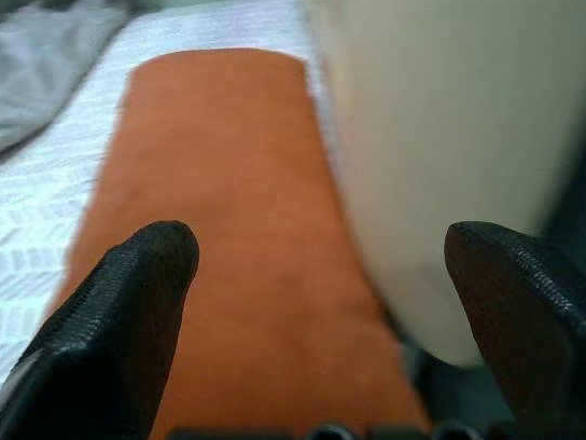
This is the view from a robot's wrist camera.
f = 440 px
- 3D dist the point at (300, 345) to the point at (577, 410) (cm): 18.5
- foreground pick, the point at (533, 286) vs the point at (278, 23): point at (533, 286)
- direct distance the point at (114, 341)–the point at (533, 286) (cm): 6.5
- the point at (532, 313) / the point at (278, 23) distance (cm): 91.4
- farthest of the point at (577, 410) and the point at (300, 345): point at (300, 345)
